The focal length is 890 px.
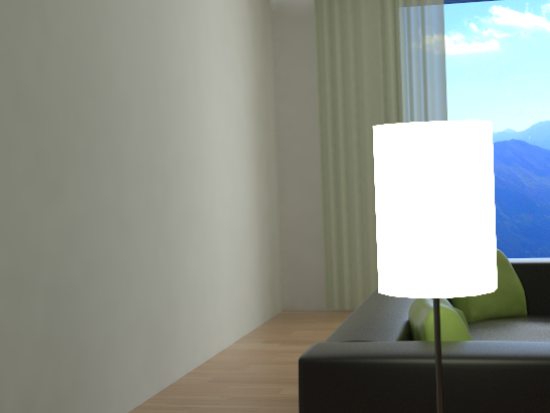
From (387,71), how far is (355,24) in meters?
0.46

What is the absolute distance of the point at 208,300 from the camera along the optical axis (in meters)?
5.56

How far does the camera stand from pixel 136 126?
456cm

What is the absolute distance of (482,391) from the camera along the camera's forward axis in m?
2.34

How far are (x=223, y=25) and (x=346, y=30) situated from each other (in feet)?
4.32

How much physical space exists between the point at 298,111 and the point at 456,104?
6159 mm

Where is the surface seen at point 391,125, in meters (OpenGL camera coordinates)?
(0.27, 0.19, -2.02)

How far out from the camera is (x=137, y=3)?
4608 millimetres

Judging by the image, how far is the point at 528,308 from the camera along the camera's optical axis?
455 cm

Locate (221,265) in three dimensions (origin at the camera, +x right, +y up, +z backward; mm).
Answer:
(-343, -384, -5821)

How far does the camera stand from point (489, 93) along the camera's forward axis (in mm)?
12737

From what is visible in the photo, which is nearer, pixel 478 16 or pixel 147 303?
pixel 147 303

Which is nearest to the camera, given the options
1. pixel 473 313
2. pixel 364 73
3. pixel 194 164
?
pixel 473 313

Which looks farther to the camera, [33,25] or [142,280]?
[142,280]

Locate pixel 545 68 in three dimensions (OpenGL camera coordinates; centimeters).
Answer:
(389, 198, -1258)

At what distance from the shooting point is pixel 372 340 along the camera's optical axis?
2.70 m

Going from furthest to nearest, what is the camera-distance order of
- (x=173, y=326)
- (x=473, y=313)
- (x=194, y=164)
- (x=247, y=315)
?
(x=247, y=315), (x=194, y=164), (x=173, y=326), (x=473, y=313)

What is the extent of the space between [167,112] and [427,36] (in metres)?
2.63

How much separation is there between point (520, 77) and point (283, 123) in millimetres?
6540

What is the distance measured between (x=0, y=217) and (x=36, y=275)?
0.34m

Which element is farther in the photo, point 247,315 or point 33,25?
point 247,315

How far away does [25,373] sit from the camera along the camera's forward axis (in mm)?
3502

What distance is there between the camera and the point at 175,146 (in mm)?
5079
